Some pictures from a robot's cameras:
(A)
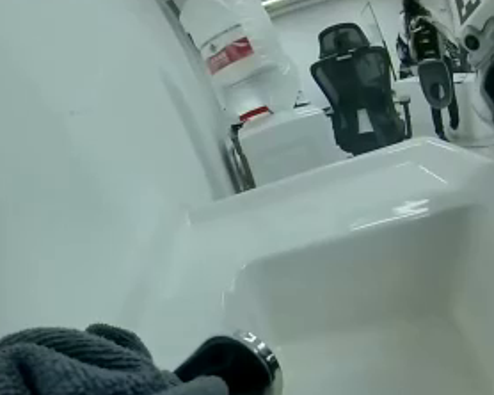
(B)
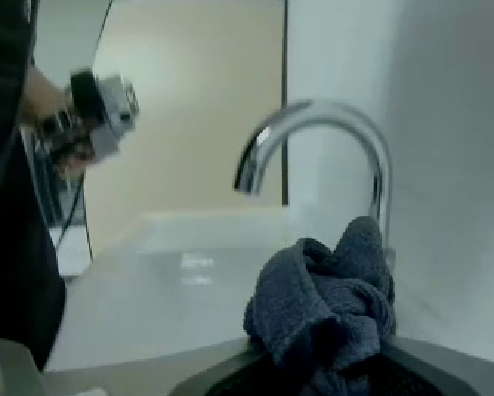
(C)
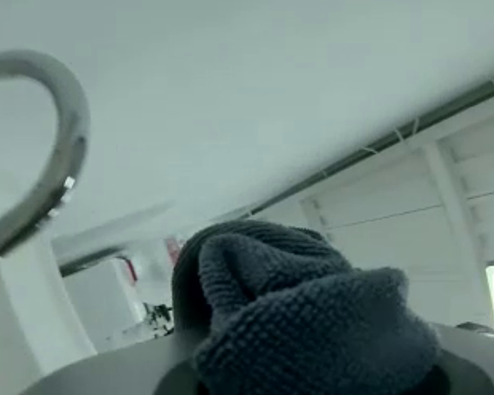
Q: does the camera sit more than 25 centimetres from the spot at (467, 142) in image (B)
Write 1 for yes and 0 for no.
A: 0
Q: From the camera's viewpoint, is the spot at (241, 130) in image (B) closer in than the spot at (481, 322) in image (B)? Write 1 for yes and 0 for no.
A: 0
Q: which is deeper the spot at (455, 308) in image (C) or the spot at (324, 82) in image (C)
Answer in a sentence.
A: Of the spot at (455, 308) in image (C) and the spot at (324, 82) in image (C), the camera is farther from the spot at (455, 308) in image (C).
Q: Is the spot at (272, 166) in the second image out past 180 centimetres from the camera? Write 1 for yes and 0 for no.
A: 0
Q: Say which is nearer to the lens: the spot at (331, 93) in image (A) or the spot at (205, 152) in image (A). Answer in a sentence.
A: Weighing the spot at (331, 93) in image (A) against the spot at (205, 152) in image (A) for camera distance, the nearer is the spot at (205, 152) in image (A).
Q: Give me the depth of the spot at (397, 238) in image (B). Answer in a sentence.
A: The spot at (397, 238) in image (B) appears at a camera distance of 24.0 centimetres.
